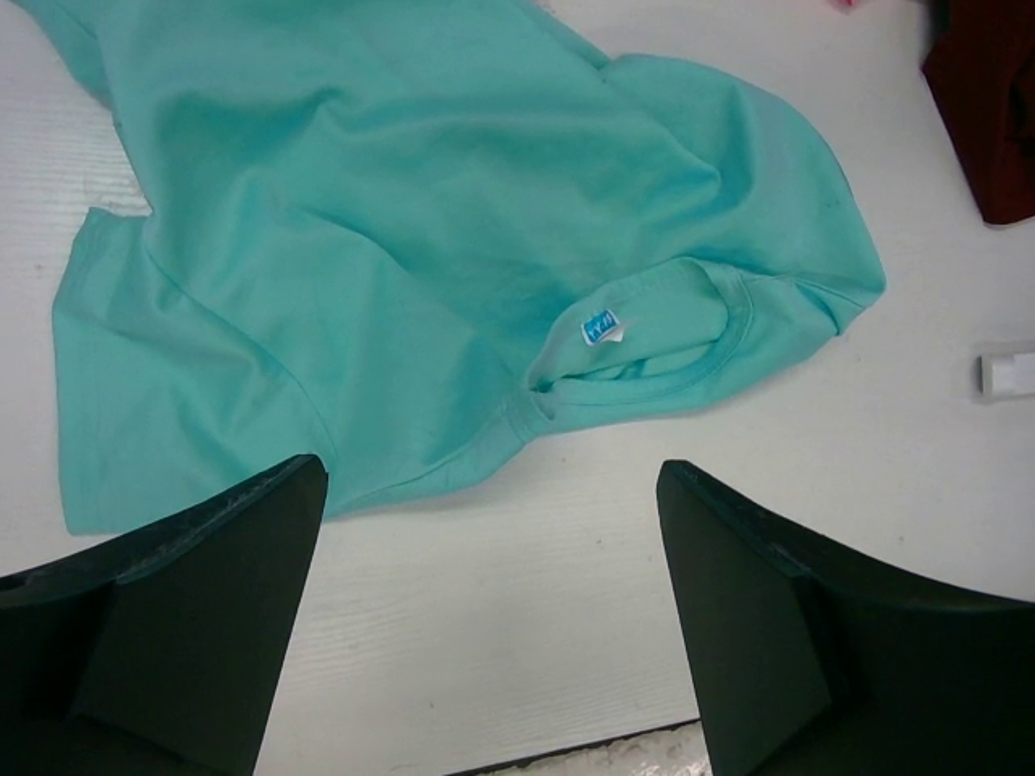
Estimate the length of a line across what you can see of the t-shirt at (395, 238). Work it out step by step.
Physical span ~ 40.7 cm
Endpoints: (69, 265), (852, 202)
Apparent span = sqrt((852 - 69)**2 + (265 - 202)**2) = 786 px
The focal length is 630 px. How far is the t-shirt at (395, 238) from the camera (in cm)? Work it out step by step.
Depth = focal length * physical span / apparent span = 630 * 40.7 / 786 = 32.6 cm
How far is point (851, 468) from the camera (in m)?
0.423
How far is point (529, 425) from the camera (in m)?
0.253
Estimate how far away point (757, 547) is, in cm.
8.9
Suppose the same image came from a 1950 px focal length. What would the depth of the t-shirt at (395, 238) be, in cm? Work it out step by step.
Depth = focal length * physical span / apparent span = 1950 * 40.7 / 786 = 101.0 cm
